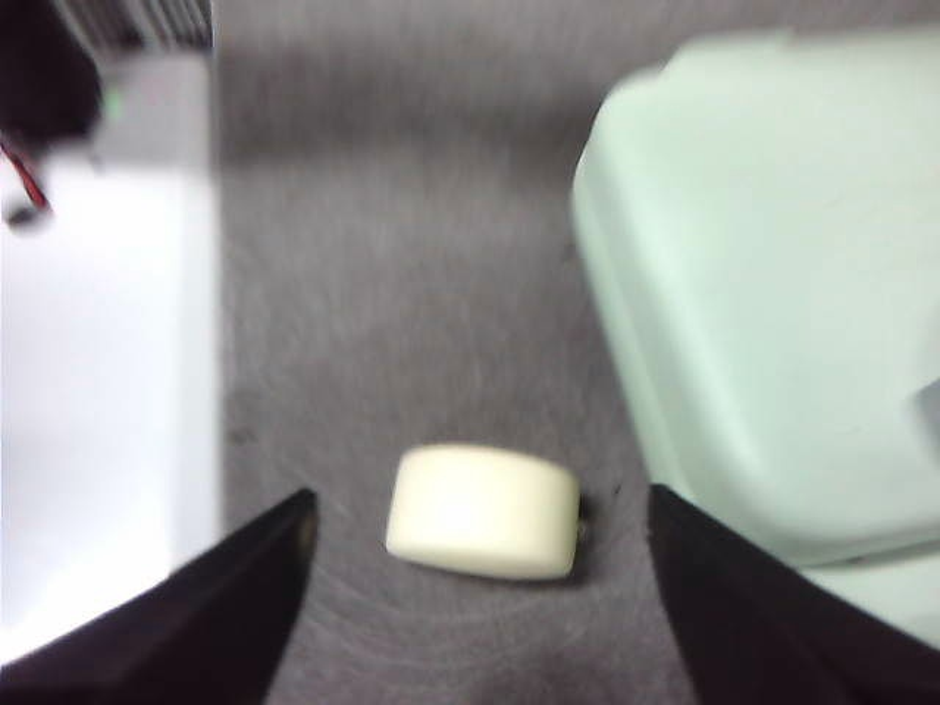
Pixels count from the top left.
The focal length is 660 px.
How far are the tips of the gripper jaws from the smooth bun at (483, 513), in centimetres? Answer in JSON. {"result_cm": 8.5}
